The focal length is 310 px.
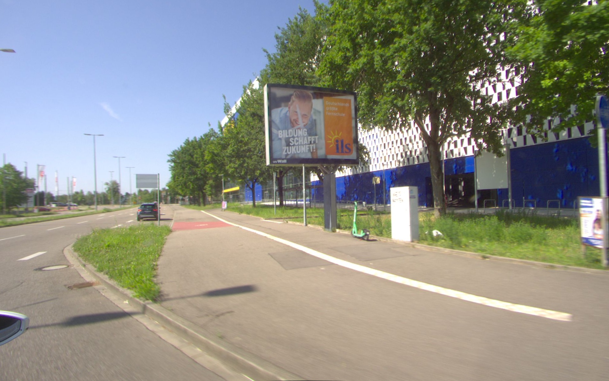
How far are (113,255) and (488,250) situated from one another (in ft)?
29.4

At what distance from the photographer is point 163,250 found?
9088 mm

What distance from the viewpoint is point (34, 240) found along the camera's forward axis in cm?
1354

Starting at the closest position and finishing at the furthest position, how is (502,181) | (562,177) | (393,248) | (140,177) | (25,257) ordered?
(393,248), (25,257), (140,177), (502,181), (562,177)

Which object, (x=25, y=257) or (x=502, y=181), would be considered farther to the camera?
(x=502, y=181)

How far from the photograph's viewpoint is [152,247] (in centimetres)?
908

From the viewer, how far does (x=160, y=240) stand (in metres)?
10.5

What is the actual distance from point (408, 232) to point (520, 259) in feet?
8.77

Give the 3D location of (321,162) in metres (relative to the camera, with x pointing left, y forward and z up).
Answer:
(-0.63, 11.73, 1.21)

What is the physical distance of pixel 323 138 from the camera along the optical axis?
1203 cm

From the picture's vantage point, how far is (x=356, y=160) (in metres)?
12.5

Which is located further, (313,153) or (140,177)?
(140,177)

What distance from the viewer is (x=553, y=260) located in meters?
6.09

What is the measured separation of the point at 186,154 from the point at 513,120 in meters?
59.9

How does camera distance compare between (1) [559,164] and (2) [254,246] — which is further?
(1) [559,164]

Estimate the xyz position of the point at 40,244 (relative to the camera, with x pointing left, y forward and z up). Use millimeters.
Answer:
(10243, 12064, -1795)

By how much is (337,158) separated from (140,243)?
749 cm

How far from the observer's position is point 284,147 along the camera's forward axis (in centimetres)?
1147

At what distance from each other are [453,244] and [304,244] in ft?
12.8

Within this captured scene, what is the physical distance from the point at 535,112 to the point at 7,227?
30.1 m

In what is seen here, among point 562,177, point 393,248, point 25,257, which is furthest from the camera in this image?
point 562,177

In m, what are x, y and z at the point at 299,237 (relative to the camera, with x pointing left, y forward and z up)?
(0.17, 10.85, -1.37)

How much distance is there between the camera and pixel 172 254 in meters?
8.36
